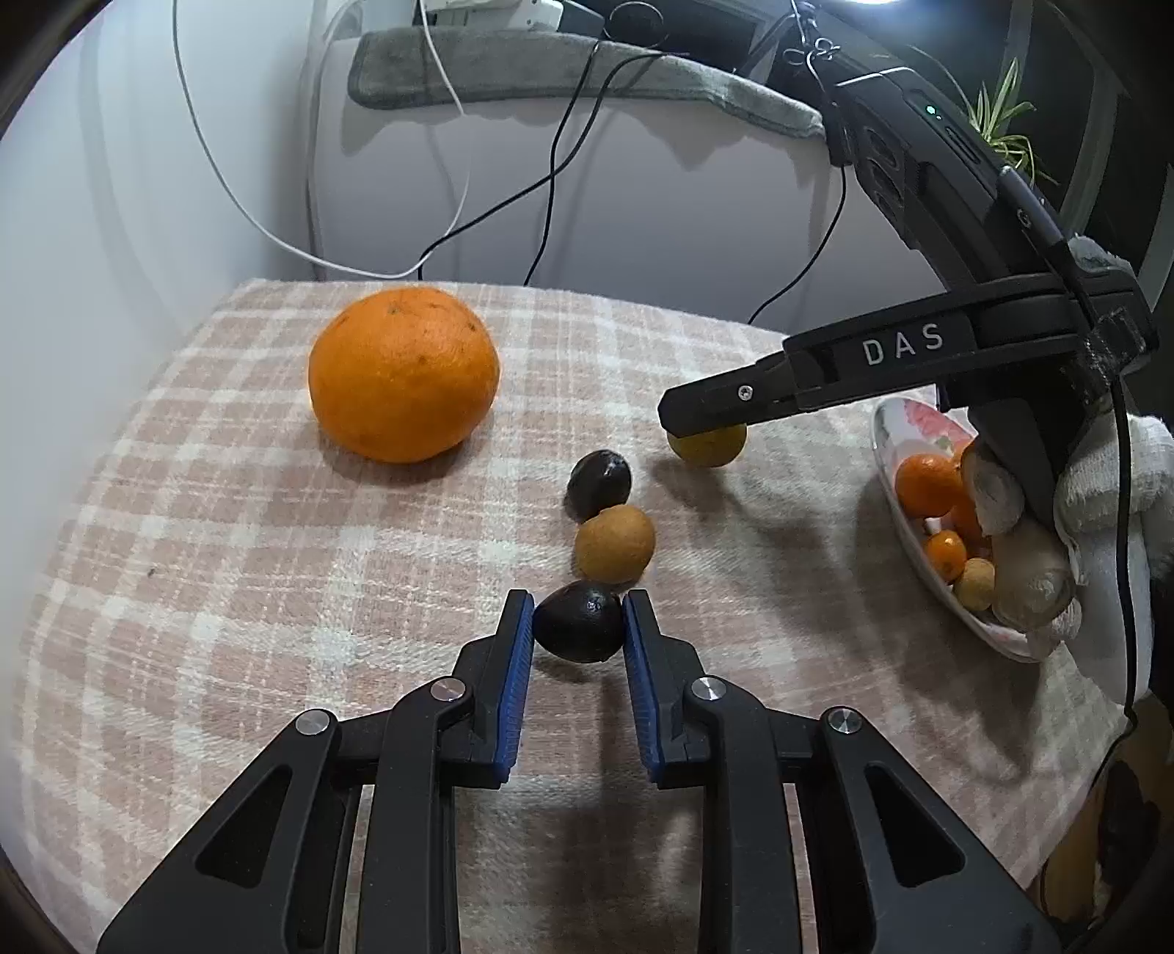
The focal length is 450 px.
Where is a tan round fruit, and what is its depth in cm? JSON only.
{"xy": [617, 541], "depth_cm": 13.7}
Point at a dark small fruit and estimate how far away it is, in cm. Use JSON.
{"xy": [580, 617], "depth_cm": 10.9}
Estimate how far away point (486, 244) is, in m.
0.388
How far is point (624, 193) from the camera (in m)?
0.355
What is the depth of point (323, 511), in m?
0.142
